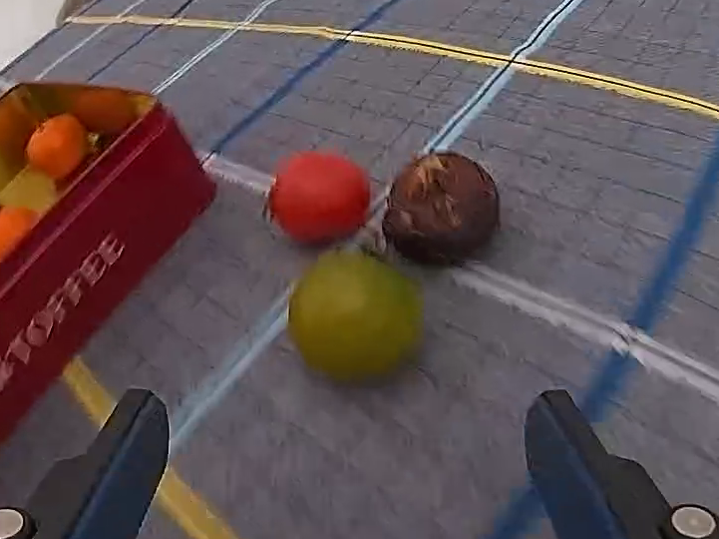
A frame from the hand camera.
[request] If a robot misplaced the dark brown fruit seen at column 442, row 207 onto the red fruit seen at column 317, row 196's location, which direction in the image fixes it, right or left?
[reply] Right.
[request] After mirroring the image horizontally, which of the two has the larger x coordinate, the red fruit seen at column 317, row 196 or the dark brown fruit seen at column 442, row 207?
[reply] The red fruit.
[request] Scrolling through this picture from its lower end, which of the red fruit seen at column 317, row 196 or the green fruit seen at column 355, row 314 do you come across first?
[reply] The green fruit.
